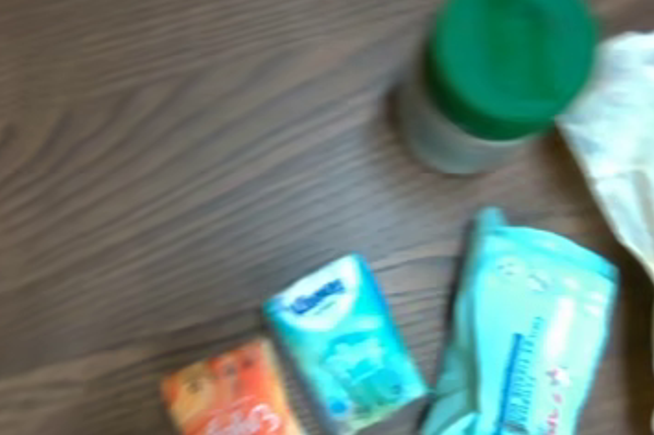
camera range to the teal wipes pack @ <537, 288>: 11 inches.
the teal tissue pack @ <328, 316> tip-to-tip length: 3 inches.
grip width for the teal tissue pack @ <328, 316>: 2 inches.
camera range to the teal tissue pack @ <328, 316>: 11 inches.
